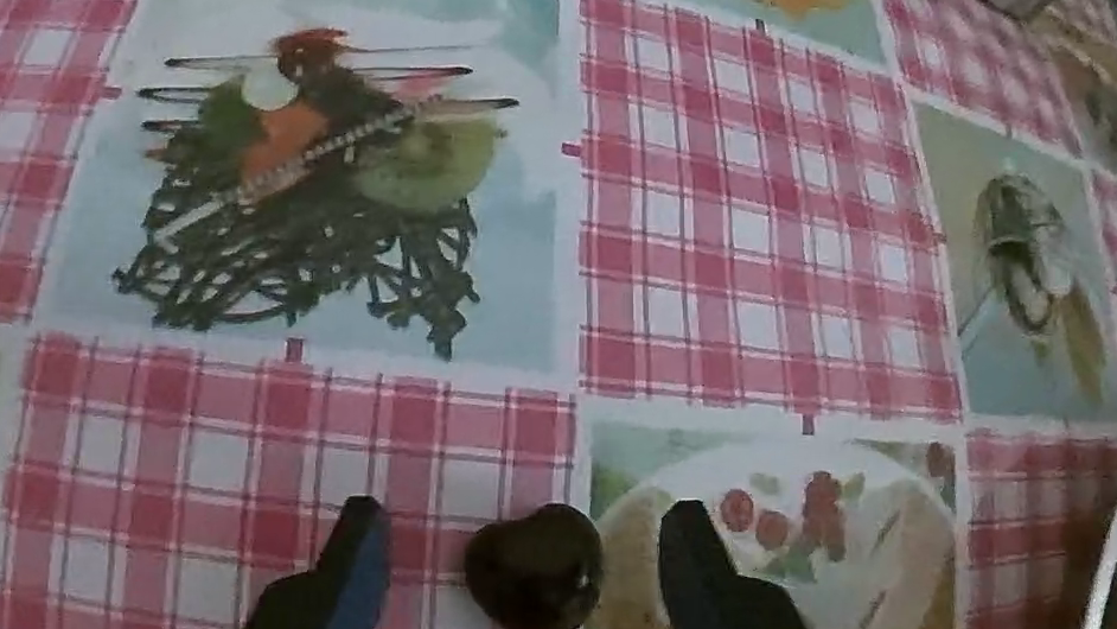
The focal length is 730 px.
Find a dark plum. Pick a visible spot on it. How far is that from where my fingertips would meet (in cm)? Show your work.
Where the fingertips would meet: pixel (516, 512), depth ~ 13.1 cm
Dark plum: pixel (534, 570), depth ~ 12.8 cm
Forward = object depth - fingertip depth = 12.8 - 13.1 = -0.3 cm
Right of the fingertips ~ 0.3 cm
Down from the fingertips ~ 1.0 cm
Total distance = sqrt(forward**2 + right**2 + down**2) = sqrt((-0.3)**2 + 0.3**2 + 1.0**2) = 1.1 cm
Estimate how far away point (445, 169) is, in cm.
16.9
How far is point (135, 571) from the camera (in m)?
0.125
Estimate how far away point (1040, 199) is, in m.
0.232
